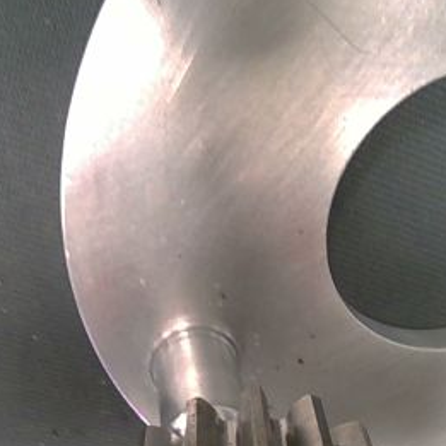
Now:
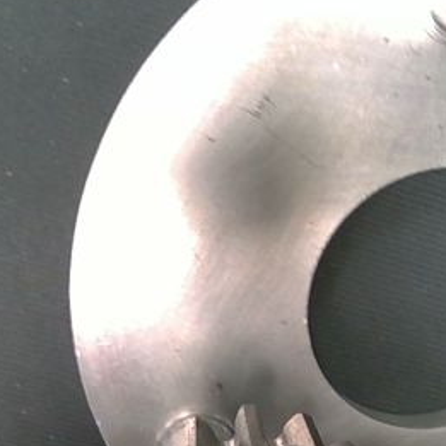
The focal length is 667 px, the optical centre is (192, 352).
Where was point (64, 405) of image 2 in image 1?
[49, 306]
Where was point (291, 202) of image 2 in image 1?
[324, 92]
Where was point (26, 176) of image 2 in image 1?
[8, 37]
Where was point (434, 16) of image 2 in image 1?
out of view
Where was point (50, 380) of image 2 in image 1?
[34, 278]
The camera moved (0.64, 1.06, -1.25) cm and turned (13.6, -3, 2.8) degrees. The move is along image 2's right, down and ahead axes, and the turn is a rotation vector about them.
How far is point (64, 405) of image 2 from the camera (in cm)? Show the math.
Match in image 1: (49, 306)
Lens distortion: small
With the camera's turn undone = (49, 306) rotated by (-13.6, 3, -2.8) degrees = (85, 471)
Disparity in y = 471 - 405 = 66 px
Pixels from centre = 471 - 352 = 119 px
Depth = (focal length * move down - pixels from centre * move ahead) / disparity = (667 * 1.06 - 119 * (-1.25)) / 66 = (707.02 - (-148.75)) / 66 = 855.77 / 66 = 13.0 cm
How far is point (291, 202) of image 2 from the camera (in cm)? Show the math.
Match in image 1: (324, 92)
Lens distortion: small
With the camera's turn undone = (324, 92) rotated by (-13.6, 3, -2.8) degrees = (343, 254)
Disparity in x = 343 - 291 = 52 px
Pixels from centre = 343 - 192 = 151 px
Depth = (focal length * move right - pixels from centre * move ahead) / disparity = (667 * 0.64 - 151 * (-1.25)) / 52 = (426.88 - (-188.75)) / 52 = 615.63 / 52 = 11.8 cm
